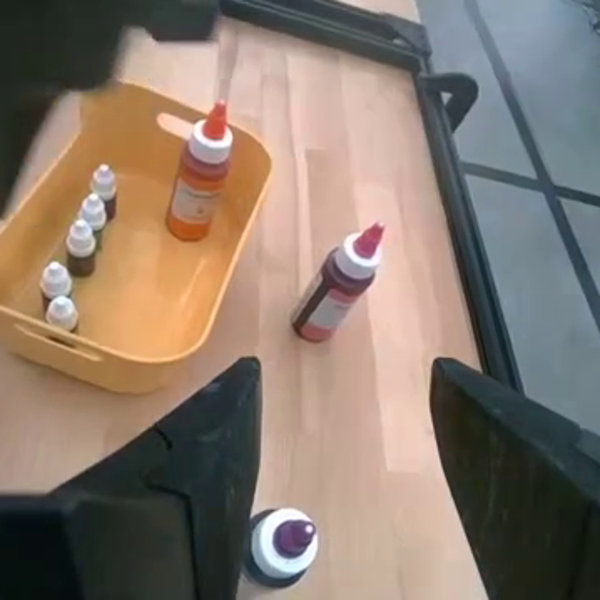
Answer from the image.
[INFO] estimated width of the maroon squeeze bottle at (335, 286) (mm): 32
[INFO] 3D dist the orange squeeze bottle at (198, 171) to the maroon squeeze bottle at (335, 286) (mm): 121
